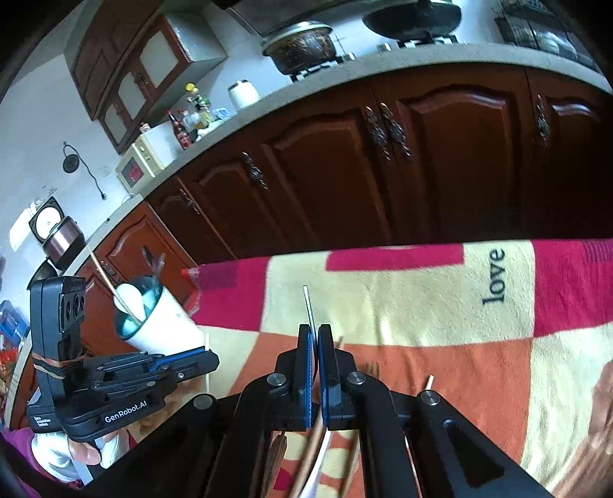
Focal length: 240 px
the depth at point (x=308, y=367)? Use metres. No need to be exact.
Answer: 0.09 m
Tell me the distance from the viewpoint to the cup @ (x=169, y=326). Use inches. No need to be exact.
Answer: 12 in
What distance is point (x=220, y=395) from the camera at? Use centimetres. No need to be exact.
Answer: 27 cm
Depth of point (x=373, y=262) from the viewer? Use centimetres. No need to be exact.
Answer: 26 cm
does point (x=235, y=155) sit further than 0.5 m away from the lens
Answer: yes
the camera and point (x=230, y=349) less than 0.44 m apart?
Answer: yes
